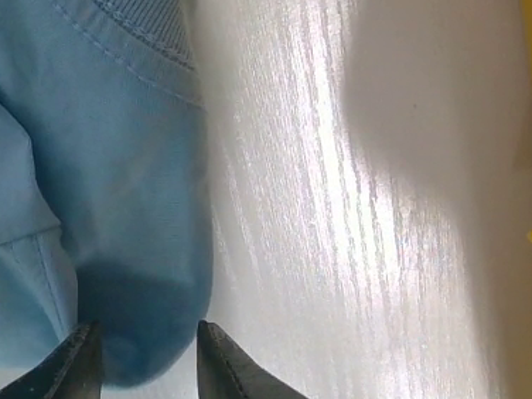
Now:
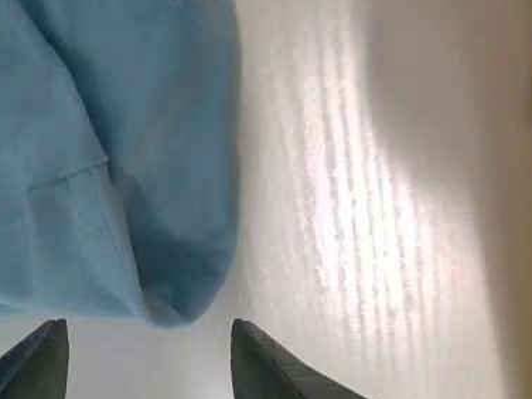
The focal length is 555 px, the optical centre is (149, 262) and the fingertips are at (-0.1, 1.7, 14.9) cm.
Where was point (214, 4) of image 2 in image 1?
[171, 68]
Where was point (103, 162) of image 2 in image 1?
[53, 226]
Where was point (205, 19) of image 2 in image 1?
[163, 82]
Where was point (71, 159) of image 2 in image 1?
[15, 224]
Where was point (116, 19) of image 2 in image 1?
[69, 76]
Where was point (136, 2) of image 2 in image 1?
[87, 65]
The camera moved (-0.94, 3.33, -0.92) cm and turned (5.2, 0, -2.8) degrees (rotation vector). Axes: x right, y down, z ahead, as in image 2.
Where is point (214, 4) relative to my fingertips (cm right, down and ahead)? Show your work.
Same point in image 1: (171, 68)
Lens distortion: small
Corrected for the turn = (171, 68) rotated by (-5.2, 0, 2.8) degrees = (178, 124)
Parallax in y = 124 - 4 = 120 px
Pixels from centre = 124 - 262 = -138 px
Depth = (focal length · move down - pixels from centre · move ahead) / parallax = (555 · 3.33 - (-138) · (-0.92)) / 120 = (1848.15 - 126.96) / 120 = 1721.19 / 120 = 14.3 cm
Right of the camera = (x - centre x) · depth / focal length = (214 - 149) · 14.3 / 555 = 1.7 cm
Down from the camera = (y - centre y) · depth / focal length = (4 - 262) · 14.3 / 555 = -6.6 cm
From the fingertips = (right, down, depth) - fingertips = (1.7, -6.6, 14.3) - (-0.1, 1.7, 14.9) = (1.8, -8.3, -0.6) cm
Between the fingers? no
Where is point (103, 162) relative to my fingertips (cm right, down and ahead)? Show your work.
Same point in image 1: (53, 226)
Lens distortion: small
Corrected for the turn = (53, 226) rotated by (-5.2, 0, 2.8) degrees = (54, 272)
Parallax in y = 272 - 162 = 110 px
Pixels from centre = 272 - 262 = 10 px
Depth = (focal length · move down - pixels from centre · move ahead) / parallax = (555 · 3.33 - 10 · (-0.92)) / 110 = (1848.15 - (-9.2)) / 110 = 1857.35 / 110 = 16.9 cm
Right of the camera = (x - centre x) · depth / focal length = (103 - 149) · 16.9 / 555 = -1.4 cm
Down from the camera = (y - centre y) · depth / focal length = (162 - 262) · 16.9 / 555 = -3.0 cm
From the fingertips = (right, down, depth) - fingertips = (-1.4, -3.0, 16.9) - (-0.1, 1.7, 14.9) = (-1.3, -4.7, 2.0) cm
Between the fingers? no
